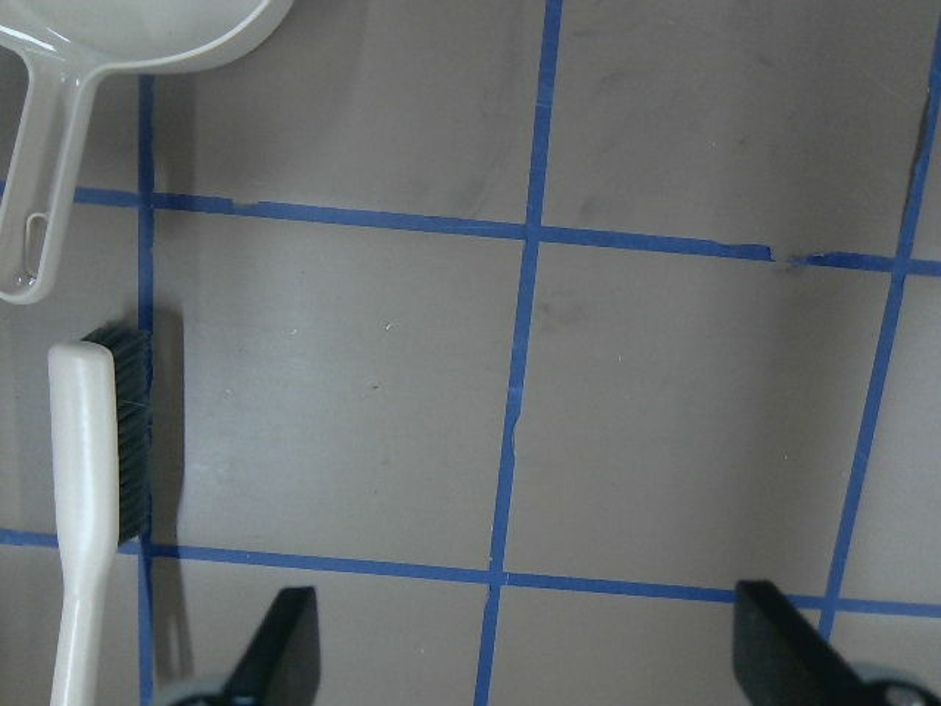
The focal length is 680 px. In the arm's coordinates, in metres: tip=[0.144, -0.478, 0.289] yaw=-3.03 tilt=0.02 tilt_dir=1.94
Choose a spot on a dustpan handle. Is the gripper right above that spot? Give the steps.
Dustpan handle: pixel (56, 111)
Going straight down, the gripper lands at: (493, 387)
Offset right in the picture ≈ -0.221 m
Offset up in the picture ≈ 0.165 m
Picture right, in the arm's axes = (cos(yaw), sin(yaw)) = (cos(-3.03), sin(-3.03)) = (-0.994, -0.111)
Picture up, in the arm's axes = (-sin(yaw), cos(yaw)) = (0.111, -0.994)
Move = offset right × picture right + offset up × picture up = -0.221 × (-0.994, -0.111) + 0.165 × (0.111, -0.994) = (0.238, -0.139) m
New position = tip + move = (0.144, -0.478) + (0.238, -0.139) = (0.382, -0.617) m
Distance to move = √(0.238² + (-0.139)²) = 0.276 m
Lined up (within 0.02 m)? 0.276 ≥ 0.02, so no
